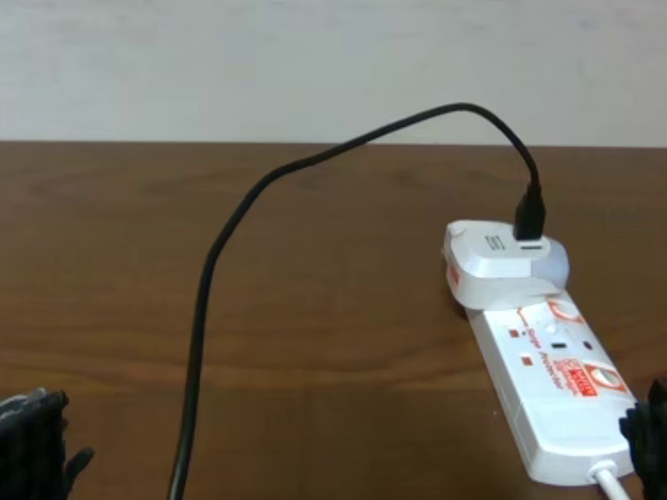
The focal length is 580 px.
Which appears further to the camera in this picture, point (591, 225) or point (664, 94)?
point (664, 94)

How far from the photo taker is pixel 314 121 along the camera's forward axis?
61.5 cm

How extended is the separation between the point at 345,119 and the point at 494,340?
0.35 meters

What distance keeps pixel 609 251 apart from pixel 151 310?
1.150 feet

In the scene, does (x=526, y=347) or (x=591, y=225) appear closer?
(x=526, y=347)

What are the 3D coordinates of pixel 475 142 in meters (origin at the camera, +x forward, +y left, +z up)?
(0.632, -0.157, 0.120)

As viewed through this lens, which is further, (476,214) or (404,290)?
(476,214)

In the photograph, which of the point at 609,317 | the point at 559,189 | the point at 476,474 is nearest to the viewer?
the point at 476,474

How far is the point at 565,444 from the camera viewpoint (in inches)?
10.58

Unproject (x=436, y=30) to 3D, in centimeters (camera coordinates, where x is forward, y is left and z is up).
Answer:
(56.8, -10.3, 22.0)

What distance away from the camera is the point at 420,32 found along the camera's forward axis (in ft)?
1.86

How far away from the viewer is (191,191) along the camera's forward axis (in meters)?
0.52

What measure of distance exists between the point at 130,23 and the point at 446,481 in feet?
1.63

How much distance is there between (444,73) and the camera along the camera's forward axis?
59.2cm

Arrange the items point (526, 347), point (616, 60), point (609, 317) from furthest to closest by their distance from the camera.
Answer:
point (616, 60) → point (609, 317) → point (526, 347)

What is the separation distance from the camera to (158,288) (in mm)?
401

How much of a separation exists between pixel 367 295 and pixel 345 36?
30.0 cm

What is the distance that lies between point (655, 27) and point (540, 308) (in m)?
0.40

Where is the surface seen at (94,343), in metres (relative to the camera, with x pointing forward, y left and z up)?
(0.354, 0.146, -0.057)

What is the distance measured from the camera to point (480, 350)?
353 millimetres

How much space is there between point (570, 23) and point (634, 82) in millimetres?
102

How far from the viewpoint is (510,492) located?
27.4cm

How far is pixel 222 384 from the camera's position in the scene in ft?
1.07
